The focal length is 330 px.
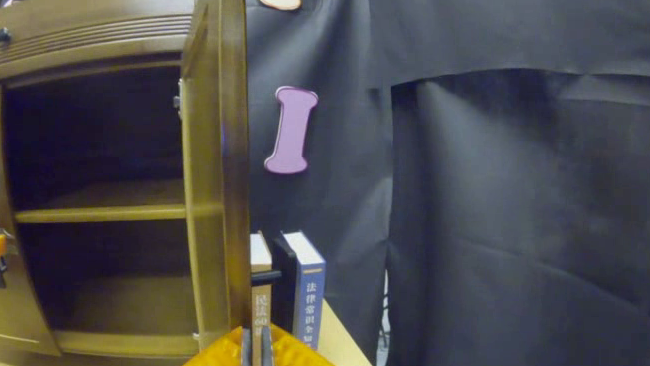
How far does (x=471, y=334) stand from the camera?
553 millimetres

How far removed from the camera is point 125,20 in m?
0.268

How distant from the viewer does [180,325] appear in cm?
45.8

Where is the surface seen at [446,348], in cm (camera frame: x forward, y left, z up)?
(61.0, -30.6, -41.2)

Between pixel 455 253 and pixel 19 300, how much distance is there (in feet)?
2.632

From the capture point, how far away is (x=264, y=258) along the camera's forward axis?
17.25 inches

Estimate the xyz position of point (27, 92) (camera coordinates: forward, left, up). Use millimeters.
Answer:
(270, 379, 152)

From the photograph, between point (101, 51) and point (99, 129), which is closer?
point (101, 51)

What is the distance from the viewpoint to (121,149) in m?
0.516

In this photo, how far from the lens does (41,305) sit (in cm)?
29.3

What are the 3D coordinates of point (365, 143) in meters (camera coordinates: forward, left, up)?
(0.991, -0.130, 0.139)

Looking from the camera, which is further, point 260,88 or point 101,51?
point 260,88

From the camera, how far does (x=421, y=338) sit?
73.3 centimetres

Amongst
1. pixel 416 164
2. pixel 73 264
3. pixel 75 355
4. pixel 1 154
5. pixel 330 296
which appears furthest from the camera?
pixel 330 296

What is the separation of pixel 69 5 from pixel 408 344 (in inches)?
43.89

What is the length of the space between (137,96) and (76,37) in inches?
10.38

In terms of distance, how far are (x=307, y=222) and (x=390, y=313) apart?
0.440m

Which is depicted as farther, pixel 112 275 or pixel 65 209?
pixel 112 275

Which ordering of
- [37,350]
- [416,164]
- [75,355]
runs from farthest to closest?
[416,164] > [75,355] > [37,350]

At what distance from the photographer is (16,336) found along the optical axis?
0.271m

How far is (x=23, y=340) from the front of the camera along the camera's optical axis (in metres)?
0.276

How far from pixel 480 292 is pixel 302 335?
370mm

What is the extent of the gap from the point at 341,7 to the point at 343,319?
1204 millimetres
